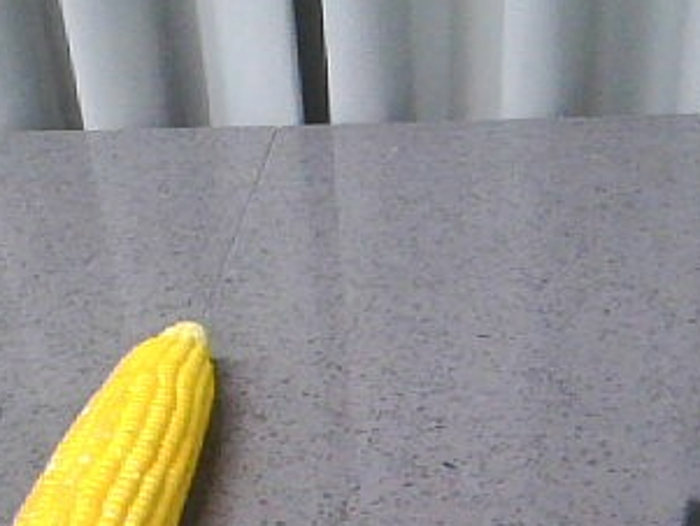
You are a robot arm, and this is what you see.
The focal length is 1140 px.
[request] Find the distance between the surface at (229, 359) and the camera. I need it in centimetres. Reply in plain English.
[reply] The surface at (229, 359) sits 52.4 cm from the camera.
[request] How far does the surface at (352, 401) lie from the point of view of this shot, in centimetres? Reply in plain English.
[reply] The estimated depth of the surface at (352, 401) from the camera is 49.0 cm.
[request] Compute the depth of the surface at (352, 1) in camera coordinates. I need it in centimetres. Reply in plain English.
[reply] In this image, the depth of the surface at (352, 1) is roughly 74.0 cm.
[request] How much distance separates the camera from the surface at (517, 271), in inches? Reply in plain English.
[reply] From the viewpoint of this photo, the surface at (517, 271) is 22.9 in away.
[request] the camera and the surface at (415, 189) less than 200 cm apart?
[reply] yes
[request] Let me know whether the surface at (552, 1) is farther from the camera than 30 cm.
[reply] yes
